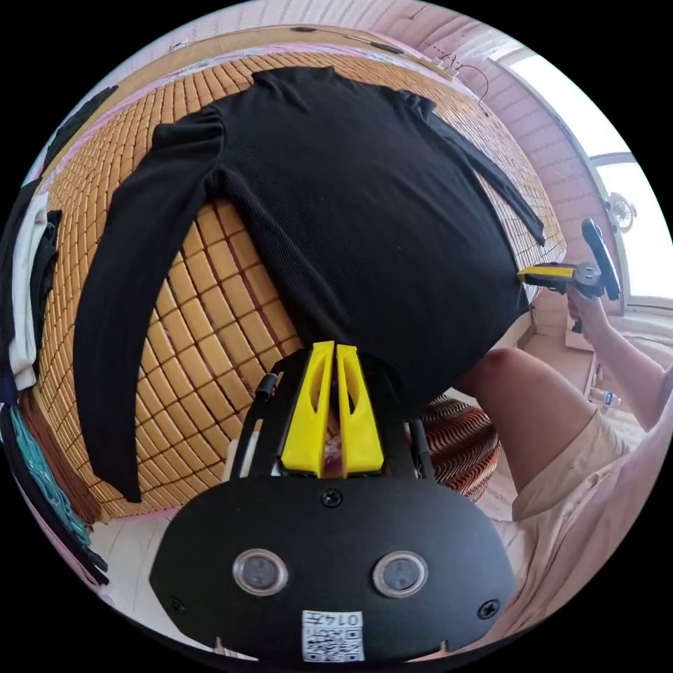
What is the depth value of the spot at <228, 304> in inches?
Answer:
Around 8.0 inches.
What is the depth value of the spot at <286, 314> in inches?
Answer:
Around 8.8 inches.
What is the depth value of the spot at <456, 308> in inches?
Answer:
Around 11.3 inches.
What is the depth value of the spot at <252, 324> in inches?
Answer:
Around 8.5 inches.
